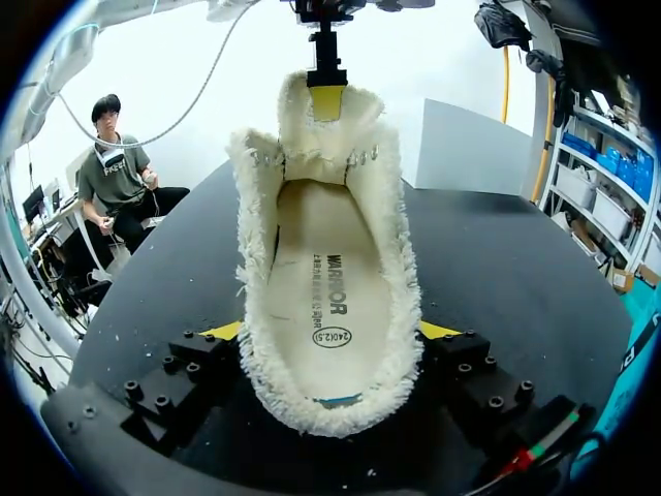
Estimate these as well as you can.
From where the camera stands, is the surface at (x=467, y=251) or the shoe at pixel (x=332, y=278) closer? shoe at pixel (x=332, y=278)
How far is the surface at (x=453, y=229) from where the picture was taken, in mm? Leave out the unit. 214
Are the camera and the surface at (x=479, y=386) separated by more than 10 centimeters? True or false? False.
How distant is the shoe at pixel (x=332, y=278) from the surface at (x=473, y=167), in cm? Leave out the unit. 33.3
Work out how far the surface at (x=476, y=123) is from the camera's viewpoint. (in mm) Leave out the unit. 248
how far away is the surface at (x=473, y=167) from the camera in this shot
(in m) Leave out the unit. 0.295
